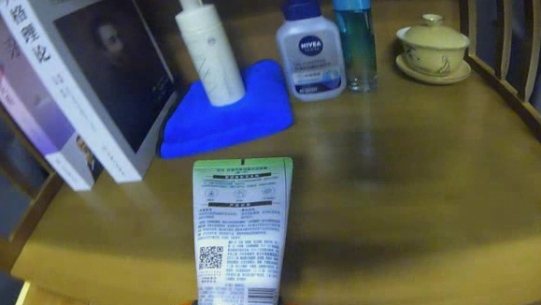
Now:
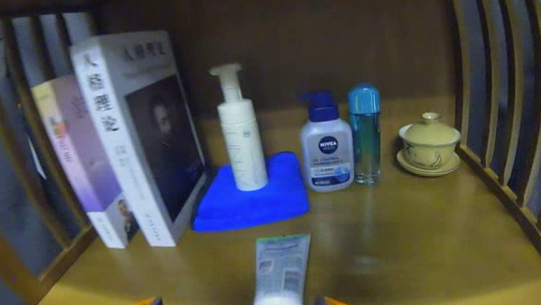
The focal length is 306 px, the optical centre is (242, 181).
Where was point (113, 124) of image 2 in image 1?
[44, 54]
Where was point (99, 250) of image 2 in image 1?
[67, 195]
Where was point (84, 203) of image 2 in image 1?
[39, 146]
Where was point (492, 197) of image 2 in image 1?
[512, 114]
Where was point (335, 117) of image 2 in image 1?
[317, 14]
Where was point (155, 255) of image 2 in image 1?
[124, 193]
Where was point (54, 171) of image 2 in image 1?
[5, 119]
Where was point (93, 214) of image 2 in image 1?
[51, 156]
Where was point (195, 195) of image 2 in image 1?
[162, 118]
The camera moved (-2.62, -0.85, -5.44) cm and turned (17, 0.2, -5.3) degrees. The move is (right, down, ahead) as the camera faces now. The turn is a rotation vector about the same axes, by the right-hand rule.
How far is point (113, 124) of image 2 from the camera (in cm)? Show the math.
In image 1: (44, 54)
Lens distortion: too large to triangulate
Depth ≈ 26.8 cm
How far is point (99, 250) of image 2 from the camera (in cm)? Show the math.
In image 1: (67, 195)
Lens distortion: too large to triangulate
Depth ≈ 35.3 cm
